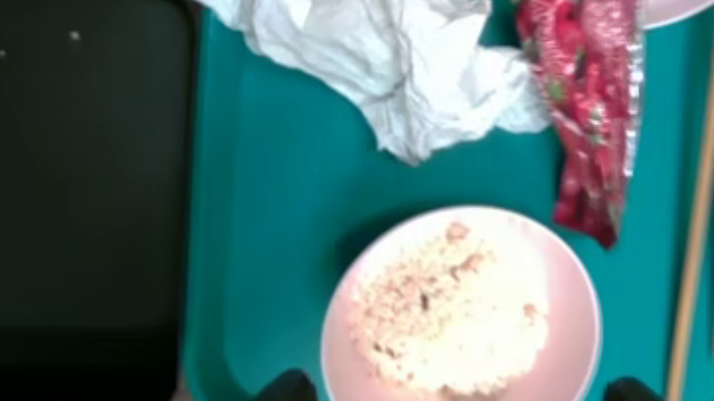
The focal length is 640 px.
Given 50 cm, is the red wrapper at x=590, y=78 nearer the camera than that? yes
Using depth, how far is the spot at x=428, y=346 from the red wrapper at x=590, y=78? 14.3 cm
Tell me the distance from the viewpoint to the spot at x=428, y=346. 30.3 cm
Estimate depth: the spot at x=590, y=20. 25.1 cm
Estimate how far from the lens the spot at x=66, y=20 is. 28.7 cm
What's the camera's distance to the spot at x=453, y=267? 29.8 cm
Estimate the distance from the camera to the spot at x=91, y=182. 29.9 cm
Check whether the distance from the camera to the spot at x=440, y=364 is below 18 cm. no
